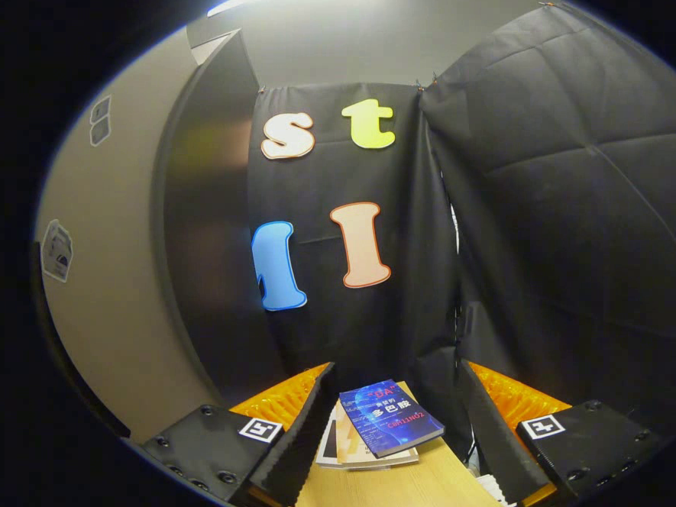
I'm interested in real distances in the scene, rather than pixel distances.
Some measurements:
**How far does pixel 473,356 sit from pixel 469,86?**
Straight line: 100.7 cm.

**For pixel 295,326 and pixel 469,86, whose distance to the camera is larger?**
Pixel 295,326 is more distant.

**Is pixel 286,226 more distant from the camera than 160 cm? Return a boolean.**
False

